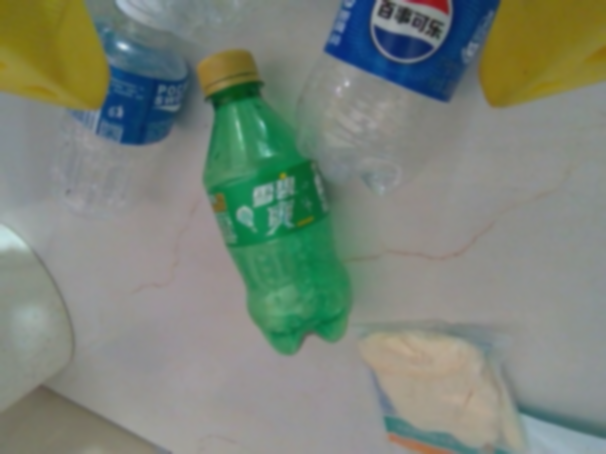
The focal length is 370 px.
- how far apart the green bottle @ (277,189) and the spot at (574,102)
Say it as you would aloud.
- thirteen centimetres
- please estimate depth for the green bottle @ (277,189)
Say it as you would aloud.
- eighteen centimetres
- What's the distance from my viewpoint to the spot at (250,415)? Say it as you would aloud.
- thirty-three centimetres
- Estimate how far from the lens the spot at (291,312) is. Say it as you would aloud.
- nineteen centimetres
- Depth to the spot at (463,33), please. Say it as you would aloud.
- thirteen centimetres
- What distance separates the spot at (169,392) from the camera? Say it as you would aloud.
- thirty-nine centimetres
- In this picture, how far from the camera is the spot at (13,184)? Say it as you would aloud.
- forty centimetres
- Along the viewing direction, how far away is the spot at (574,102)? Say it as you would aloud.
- fifteen centimetres
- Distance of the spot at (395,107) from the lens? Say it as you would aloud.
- fourteen centimetres
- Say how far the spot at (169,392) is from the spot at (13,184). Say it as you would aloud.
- twenty-eight centimetres
